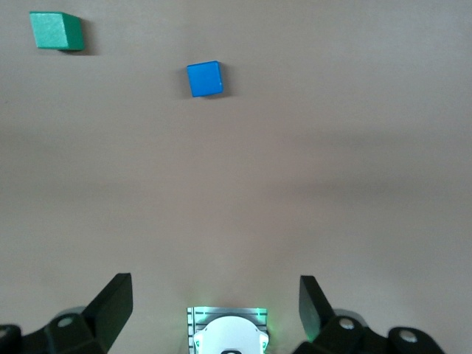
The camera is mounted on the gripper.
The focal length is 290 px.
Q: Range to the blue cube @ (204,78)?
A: About 45.4 cm.
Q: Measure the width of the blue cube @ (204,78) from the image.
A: About 5.3 cm across.
